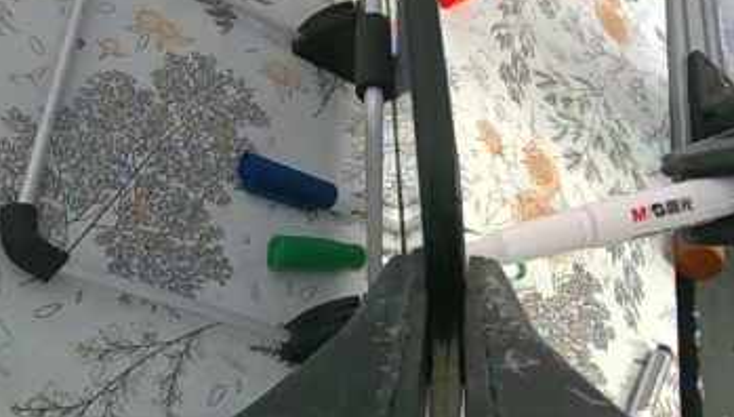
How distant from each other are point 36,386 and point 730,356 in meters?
0.405

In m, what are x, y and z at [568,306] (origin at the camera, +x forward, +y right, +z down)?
(0.448, 0.102, 0.049)

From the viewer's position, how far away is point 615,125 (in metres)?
0.580

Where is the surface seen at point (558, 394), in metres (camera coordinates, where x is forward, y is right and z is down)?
(0.087, 0.019, 0.018)

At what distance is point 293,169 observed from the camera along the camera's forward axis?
36.2 centimetres

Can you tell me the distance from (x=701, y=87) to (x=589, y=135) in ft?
0.603

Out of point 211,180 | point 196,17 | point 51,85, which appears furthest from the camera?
point 196,17

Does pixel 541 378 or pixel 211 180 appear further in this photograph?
pixel 211 180

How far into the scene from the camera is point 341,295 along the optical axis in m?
0.358

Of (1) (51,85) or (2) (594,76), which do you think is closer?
(1) (51,85)

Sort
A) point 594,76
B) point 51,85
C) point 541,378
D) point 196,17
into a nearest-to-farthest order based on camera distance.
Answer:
point 541,378 → point 51,85 → point 196,17 → point 594,76

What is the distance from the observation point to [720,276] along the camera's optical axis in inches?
22.15

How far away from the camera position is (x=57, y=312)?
28.3 centimetres

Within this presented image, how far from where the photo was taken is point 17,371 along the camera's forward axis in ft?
0.878

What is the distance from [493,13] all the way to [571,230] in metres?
0.388

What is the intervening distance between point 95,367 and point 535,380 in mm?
216

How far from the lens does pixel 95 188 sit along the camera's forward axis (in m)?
0.312

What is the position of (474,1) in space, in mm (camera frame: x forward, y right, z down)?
(546, 67, -127)

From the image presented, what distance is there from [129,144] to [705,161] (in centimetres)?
20.9

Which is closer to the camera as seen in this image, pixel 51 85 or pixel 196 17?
pixel 51 85

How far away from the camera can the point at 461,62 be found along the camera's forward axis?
50.0cm

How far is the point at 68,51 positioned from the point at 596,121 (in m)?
0.349

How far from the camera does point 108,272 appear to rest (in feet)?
0.983
